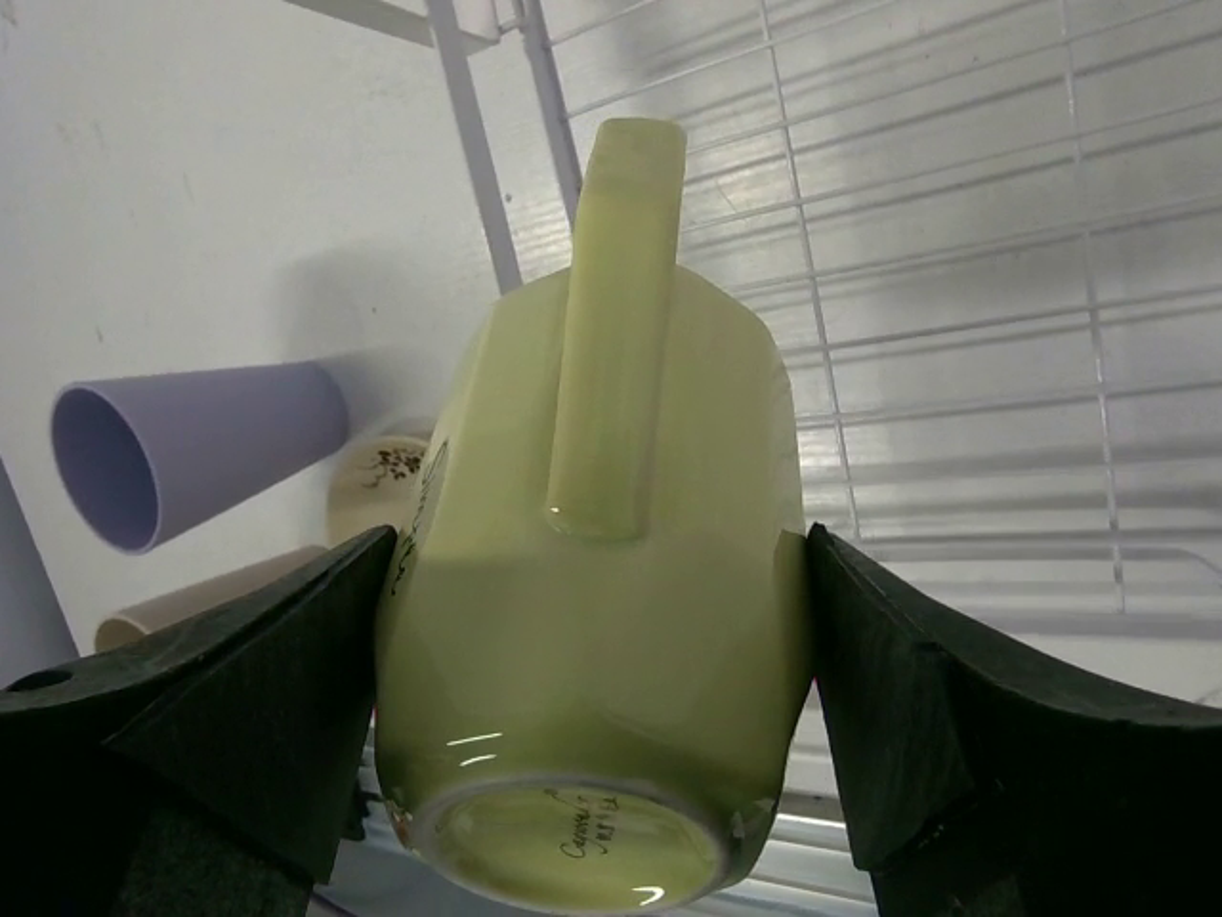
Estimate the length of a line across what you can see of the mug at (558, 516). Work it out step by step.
Physical span ≈ 6.9 cm
Endpoints: (409, 516), (800, 516)
Span in pixels = 800 − 409 = 391 px
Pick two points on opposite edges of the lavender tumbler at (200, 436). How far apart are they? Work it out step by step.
Physical span ≈ 7.5 cm
Endpoints: (194, 373), (209, 519)
Span in pixels = √((209 − 194)² + (519 − 373)²) = 147 px
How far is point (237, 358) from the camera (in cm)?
48.8
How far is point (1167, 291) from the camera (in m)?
0.258
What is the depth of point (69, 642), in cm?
73.6
